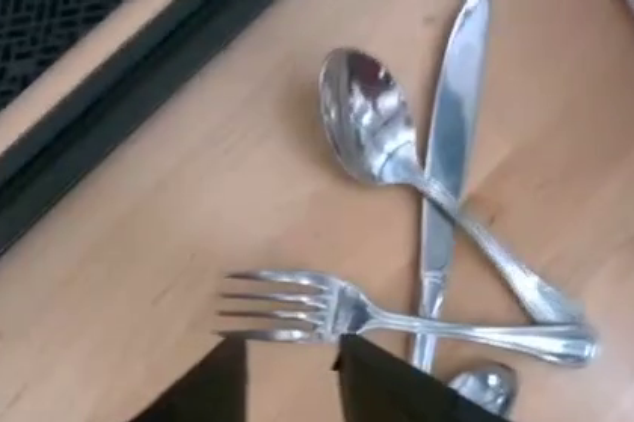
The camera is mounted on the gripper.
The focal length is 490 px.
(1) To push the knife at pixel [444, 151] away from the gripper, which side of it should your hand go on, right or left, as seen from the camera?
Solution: left
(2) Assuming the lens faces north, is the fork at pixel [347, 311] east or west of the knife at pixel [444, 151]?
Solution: west
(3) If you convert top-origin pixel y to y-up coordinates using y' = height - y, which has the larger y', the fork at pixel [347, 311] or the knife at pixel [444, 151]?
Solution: the knife
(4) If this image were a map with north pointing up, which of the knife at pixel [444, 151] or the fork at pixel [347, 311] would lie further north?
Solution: the knife
